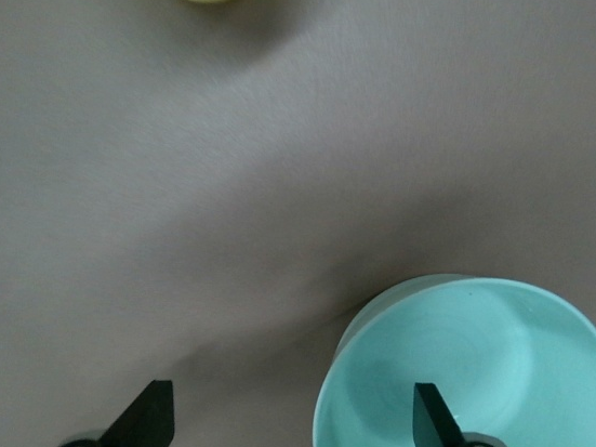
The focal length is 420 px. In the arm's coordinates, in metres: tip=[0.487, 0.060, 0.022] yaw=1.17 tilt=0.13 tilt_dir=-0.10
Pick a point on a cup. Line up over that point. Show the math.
Cup: at (524, 369)
Going straight down, the gripper lands at: (296, 346)
Offset right in the image ≈ 0.109 m
Offset up in the image ≈ -0.014 m
Image right, in the arm's axes = (cos(yaw), sin(yaw)) = (cos(1.17), sin(1.17)) = (0.390, 0.921)
Image up, in the arm's axes = (-sin(yaw), cos(yaw)) = (-0.921, 0.390)
Move = offset right * image right + offset up * image up = 0.109 * (0.390, 0.921) + (-0.014) * (-0.921, 0.390) = (0.055, 0.095) m
New position = tip + move = (0.487, 0.060) + (0.055, 0.095) = (0.542, 0.155) m
Length of the move = sqrt(0.055^2 + 0.095^2) = 0.110 m
Lined up already (within 0.02 m)? 0.110 >= 0.02, so no
